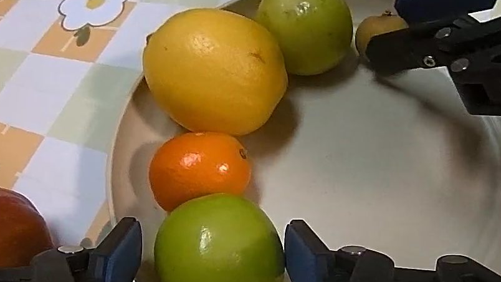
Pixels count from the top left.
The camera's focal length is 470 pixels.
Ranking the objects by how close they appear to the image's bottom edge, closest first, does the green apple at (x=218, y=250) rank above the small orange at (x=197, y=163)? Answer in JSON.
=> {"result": "yes"}
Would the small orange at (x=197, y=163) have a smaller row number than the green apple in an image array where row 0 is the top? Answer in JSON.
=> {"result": "yes"}
